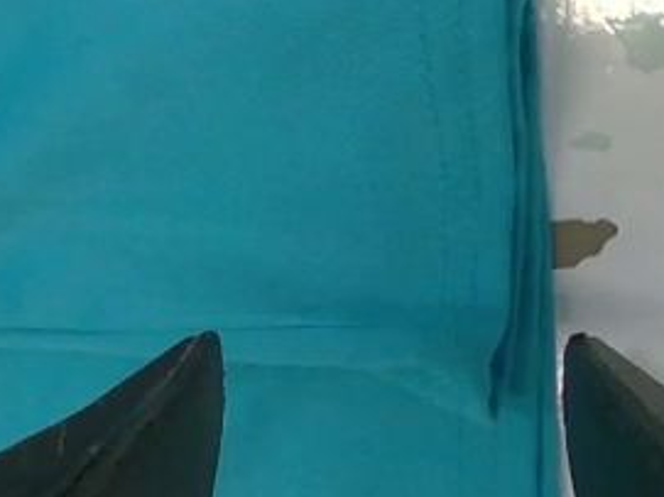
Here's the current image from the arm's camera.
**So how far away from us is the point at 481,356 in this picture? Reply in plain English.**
Somewhere near 20.6 cm.

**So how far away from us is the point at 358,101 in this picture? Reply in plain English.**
Somewhere near 21.1 cm.

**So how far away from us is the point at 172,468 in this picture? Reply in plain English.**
Somewhere near 11.7 cm.

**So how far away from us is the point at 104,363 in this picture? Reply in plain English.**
Somewhere near 25.1 cm.

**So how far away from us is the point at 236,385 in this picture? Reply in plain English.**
Somewhere near 24.0 cm.

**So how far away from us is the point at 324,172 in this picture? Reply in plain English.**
Somewhere near 21.7 cm.

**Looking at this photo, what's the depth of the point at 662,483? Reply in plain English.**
9.3 cm.

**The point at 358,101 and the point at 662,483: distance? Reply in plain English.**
They're about 13.3 cm apart.

